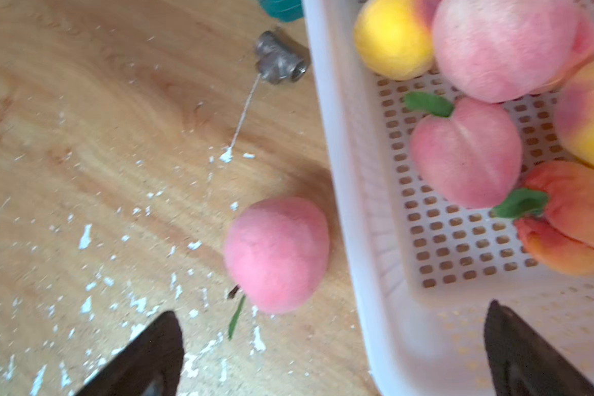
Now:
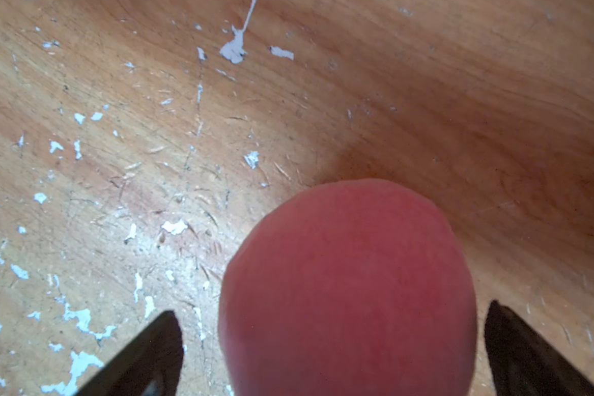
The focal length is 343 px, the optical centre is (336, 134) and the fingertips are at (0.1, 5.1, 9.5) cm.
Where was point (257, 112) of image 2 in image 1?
[237, 183]
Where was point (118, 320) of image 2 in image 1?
[161, 302]
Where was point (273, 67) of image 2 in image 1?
[244, 162]
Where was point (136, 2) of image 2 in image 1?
[182, 139]
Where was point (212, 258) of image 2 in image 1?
[213, 259]
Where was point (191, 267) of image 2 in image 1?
[202, 266]
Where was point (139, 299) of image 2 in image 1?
[173, 288]
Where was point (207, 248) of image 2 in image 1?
[210, 254]
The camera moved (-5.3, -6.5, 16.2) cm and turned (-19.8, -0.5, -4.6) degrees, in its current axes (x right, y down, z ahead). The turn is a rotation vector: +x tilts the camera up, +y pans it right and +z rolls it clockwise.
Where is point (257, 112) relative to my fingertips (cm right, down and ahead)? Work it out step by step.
Same point in image 1: (237, 183)
Lens distortion: small, but non-square pixels can throw off triangulation
Estimated depth ≈ 14.7 cm
Right of the camera = (x - centre x) · depth / focal length = (257 - 336) · 14.7 / 343 = -3.4 cm
Down from the camera = (y - centre y) · depth / focal length = (112 - 134) · 14.7 / 343 = -0.9 cm
From the fingertips = (right, down, depth) - fingertips = (-3.4, -0.9, 14.7) - (0.1, 5.1, 9.5) = (-3.5, -6.0, 5.2) cm
Between the fingers? no
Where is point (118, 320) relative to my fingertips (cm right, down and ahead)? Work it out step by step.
Same point in image 1: (161, 302)
Lens distortion: small
Corrected for the turn = (161, 302) rotated by (19.8, 0.5, 4.6) degrees = (173, 159)
Parallax in y = 159 - 320 = -161 px
Pixels from centre = 159 - 134 = 25 px
Depth = (focal length · move down - pixels from centre · move ahead) / parallax = (343 · (-6.5) - 25 · 16.2) / (-161) = (-2229.5 - 405) / (-161) = -2634.5 / (-161) = 16.4 cm
Right of the camera ≈ -10.4 cm
Down from the camera ≈ 8.4 cm
From the fingertips = (right, down, depth) - fingertips = (-10.4, 8.4, 16.4) - (0.1, 5.1, 9.5) = (-10.5, 3.3, 6.9) cm
Between the fingers? no
